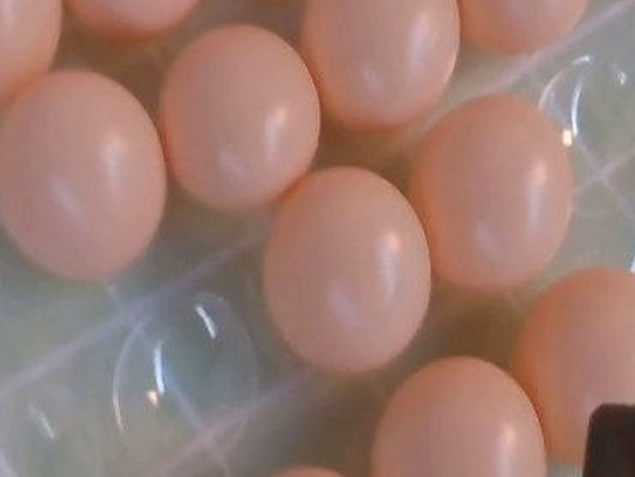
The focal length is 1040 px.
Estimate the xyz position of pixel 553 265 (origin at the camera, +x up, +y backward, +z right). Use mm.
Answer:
(-8, -300, 67)

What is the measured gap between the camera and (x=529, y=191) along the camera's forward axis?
0.844 feet

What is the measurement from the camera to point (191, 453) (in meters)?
0.27

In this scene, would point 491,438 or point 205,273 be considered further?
point 205,273

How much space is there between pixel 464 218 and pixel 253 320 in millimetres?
65

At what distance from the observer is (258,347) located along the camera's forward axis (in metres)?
0.28

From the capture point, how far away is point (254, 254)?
0.29 meters

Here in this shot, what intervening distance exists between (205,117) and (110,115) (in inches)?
0.89

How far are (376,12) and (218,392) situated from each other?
0.11 meters

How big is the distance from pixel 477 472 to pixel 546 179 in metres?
0.07

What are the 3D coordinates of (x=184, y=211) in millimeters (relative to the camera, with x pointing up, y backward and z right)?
(7, -287, -37)

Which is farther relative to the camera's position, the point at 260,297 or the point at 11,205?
the point at 260,297

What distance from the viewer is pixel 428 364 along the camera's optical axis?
0.939 feet

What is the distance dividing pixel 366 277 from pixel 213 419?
6.2cm

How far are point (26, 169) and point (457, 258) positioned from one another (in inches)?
4.25

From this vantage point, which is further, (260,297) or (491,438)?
(260,297)

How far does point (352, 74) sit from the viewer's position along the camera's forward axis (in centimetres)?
26.7

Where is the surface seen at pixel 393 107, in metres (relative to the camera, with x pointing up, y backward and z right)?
(0.034, -0.270, 0.020)

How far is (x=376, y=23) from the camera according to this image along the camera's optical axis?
0.862ft

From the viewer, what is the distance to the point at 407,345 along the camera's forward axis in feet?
0.94

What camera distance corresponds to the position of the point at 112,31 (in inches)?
10.59
